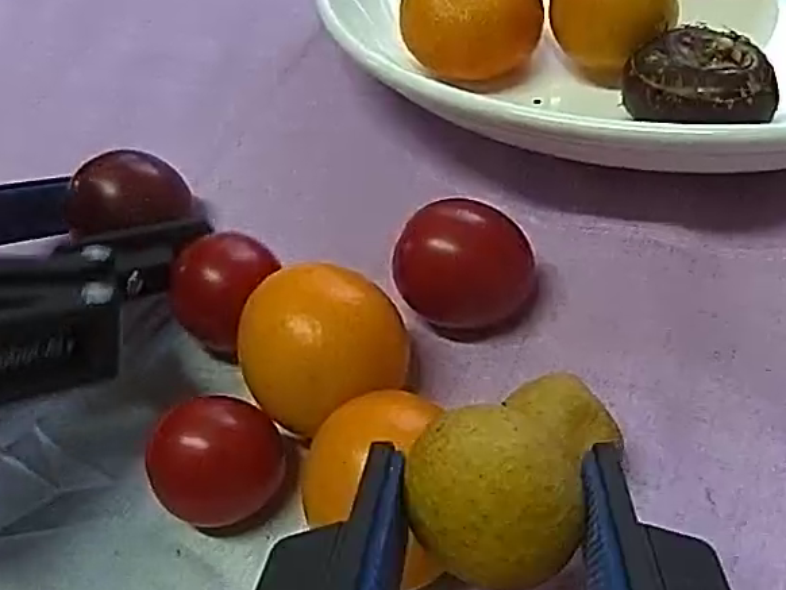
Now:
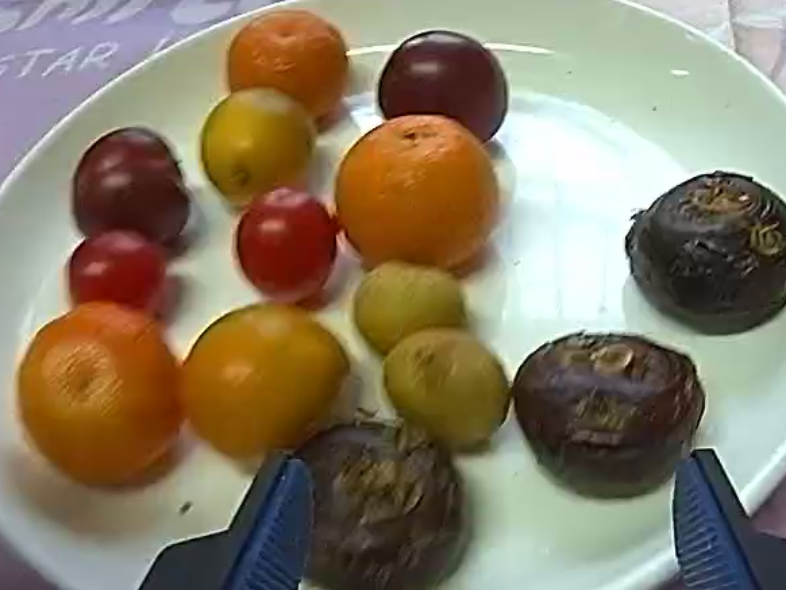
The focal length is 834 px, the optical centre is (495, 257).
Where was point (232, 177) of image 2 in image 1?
out of view
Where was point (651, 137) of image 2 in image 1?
out of view
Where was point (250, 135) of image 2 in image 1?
out of view
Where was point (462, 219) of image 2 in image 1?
out of view
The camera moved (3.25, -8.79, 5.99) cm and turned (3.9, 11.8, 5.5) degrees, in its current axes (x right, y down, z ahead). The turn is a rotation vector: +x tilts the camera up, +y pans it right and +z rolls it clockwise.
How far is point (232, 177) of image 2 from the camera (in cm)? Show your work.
In image 1: out of view, so can't triangulate
Depth by eye ≈ 23.9 cm
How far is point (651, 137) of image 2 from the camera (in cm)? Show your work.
In image 1: out of view, so can't triangulate
Depth by eye ≈ 26.2 cm
